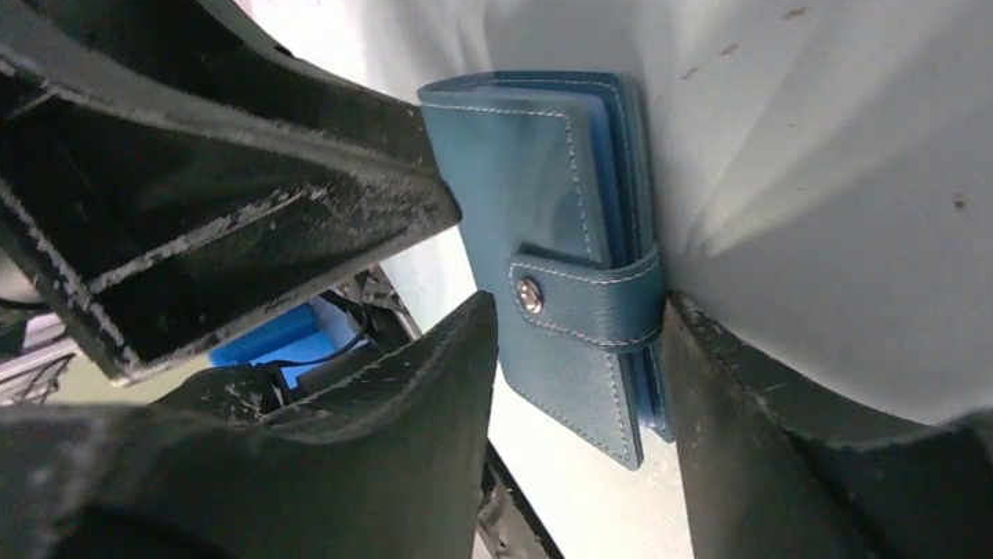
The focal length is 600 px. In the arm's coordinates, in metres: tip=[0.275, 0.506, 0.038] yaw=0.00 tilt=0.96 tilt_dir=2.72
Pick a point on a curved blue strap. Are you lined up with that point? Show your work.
Curved blue strap: at (603, 302)
Spot straight below the gripper: (579, 298)
Error right in the image ≈ 0.013 m
Error up in the image ≈ 0.008 m
Image right, in the arm's axes = (cos(yaw), sin(yaw)) = (cos(0.00), sin(0.00)) = (1.000, 0.000)
Image up, in the arm's axes = (-sin(yaw), cos(yaw)) = (0.000, 1.000)
Move = error right * image right + error up * image up = 0.013 * (1.000, 0.000) + 0.008 * (0.000, 1.000) = (0.013, 0.008) m
Goal = tip + move = (0.275, 0.506) + (0.013, 0.008) = (0.288, 0.514) m
Length of the move = sqrt(0.013^2 + 0.008^2) = 0.015 m
Lined up (within 0.02 m)? 0.015 < 0.02, so yes
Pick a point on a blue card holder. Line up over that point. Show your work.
Blue card holder: at (538, 131)
Spot straight below the gripper: (579, 298)
Error right in the image ≈ -0.007 m
Error up in the image ≈ 0.043 m
Image right, in the arm's axes = (cos(yaw), sin(yaw)) = (cos(0.00), sin(0.00)) = (1.000, 0.000)
Image up, in the arm's axes = (-sin(yaw), cos(yaw)) = (0.000, 1.000)
Move = error right * image right + error up * image up = -0.007 * (1.000, 0.000) + 0.043 * (0.000, 1.000) = (-0.007, 0.043) m
Goal = tip + move = (0.275, 0.506) + (-0.007, 0.043) = (0.268, 0.549) m
Length of the move = sqrt((-0.007)^2 + 0.043^2) = 0.044 m
Lined up before moving (within 0.02 m)? 0.044 >= 0.02, so no
